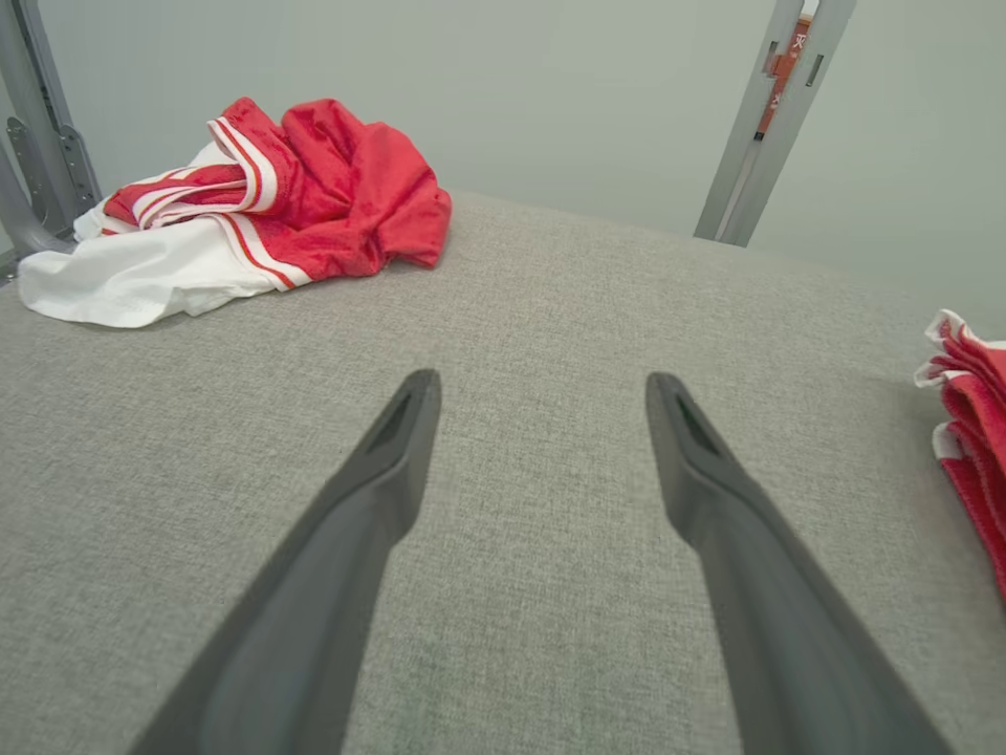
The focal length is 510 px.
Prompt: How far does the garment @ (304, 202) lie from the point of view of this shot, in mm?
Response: 304

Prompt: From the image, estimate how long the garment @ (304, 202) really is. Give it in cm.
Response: 22.9

